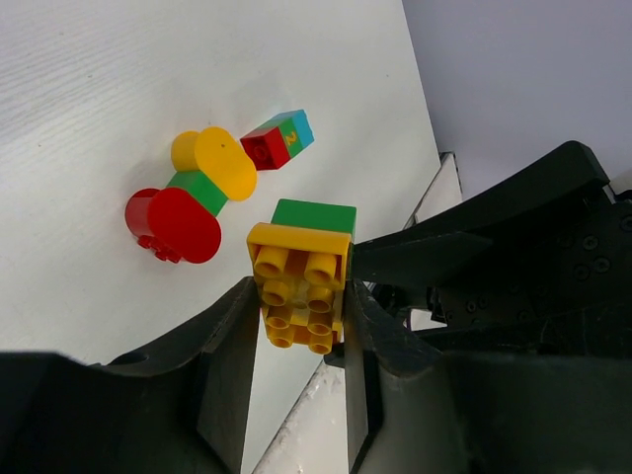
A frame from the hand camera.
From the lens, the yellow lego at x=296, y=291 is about 5.1in away.
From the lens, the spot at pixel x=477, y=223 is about 6.5in away.
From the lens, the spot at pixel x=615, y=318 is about 4.9in away.
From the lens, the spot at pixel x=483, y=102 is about 24.4in away.
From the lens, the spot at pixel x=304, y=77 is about 15.3in away.
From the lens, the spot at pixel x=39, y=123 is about 8.7in away.
